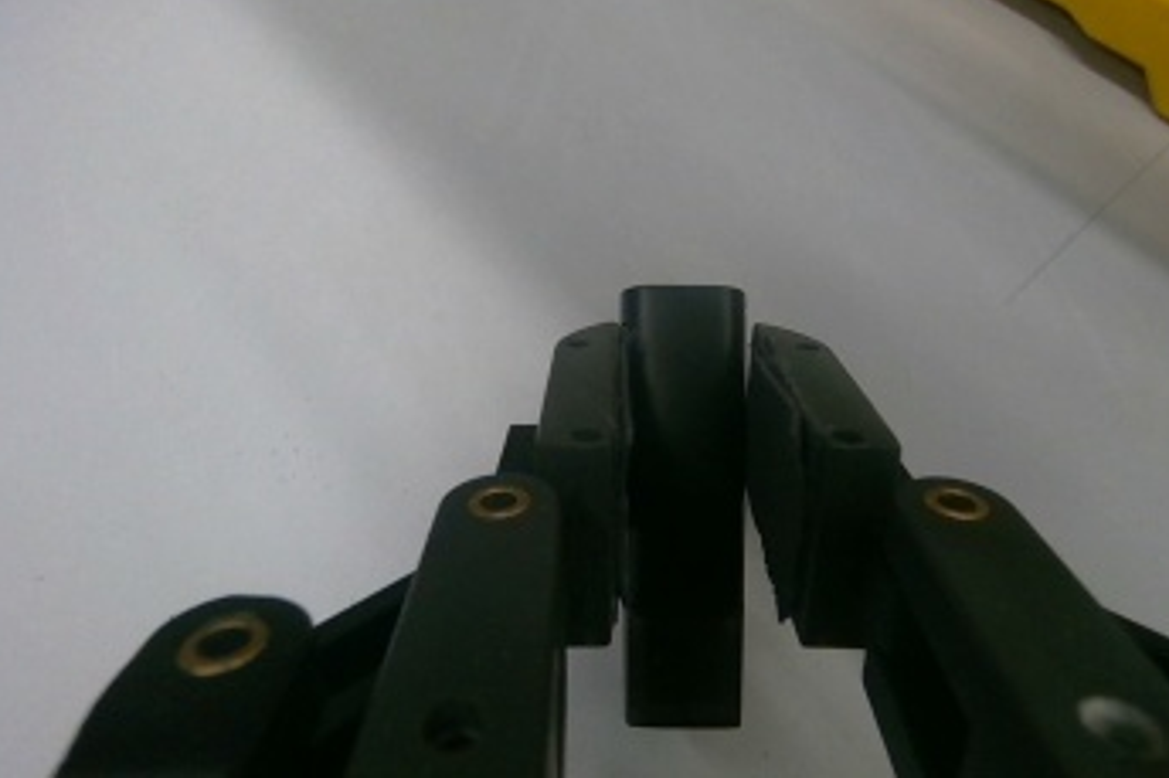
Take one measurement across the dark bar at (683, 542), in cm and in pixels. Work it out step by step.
True size ≈ 5.6 cm
Edges: (683, 287), (683, 725)
Size in pixels = 725 − 287 = 438 px
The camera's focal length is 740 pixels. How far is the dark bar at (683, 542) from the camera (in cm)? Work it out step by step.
Depth = focal length × true size ÷ size in pixels = 740 × 5.6 ÷ 438 = 9.5 cm
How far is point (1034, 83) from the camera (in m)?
0.182
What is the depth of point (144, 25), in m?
0.191
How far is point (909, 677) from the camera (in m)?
0.066
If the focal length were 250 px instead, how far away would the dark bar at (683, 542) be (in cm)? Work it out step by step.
Depth = focal length × true size ÷ size in pixels = 250 × 5.6 ÷ 438 = 3.2 cm
